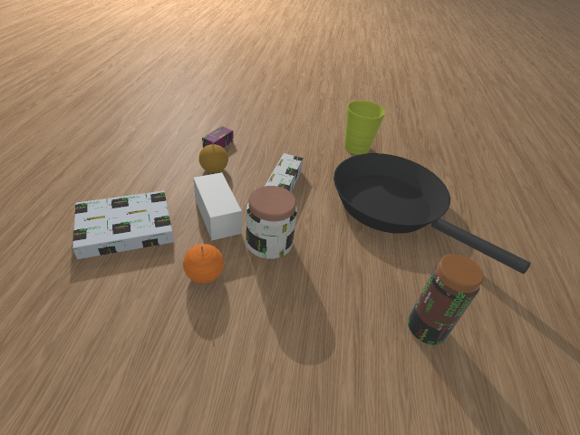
<question>Depth to the spot at pixel 172,176, please. (in inches) A rough figure will do. Don't use digits.</question>
<answer>thirty-two inches</answer>
<question>Depth to the spot at pixel 171,196, please. (in inches) A rough figure will do. Don't use digits.</question>
<answer>thirty inches</answer>
<question>Depth to the pan @ 405,200, please. (in inches) A rough figure will do. Don't use digits.</question>
<answer>thirty-two inches</answer>
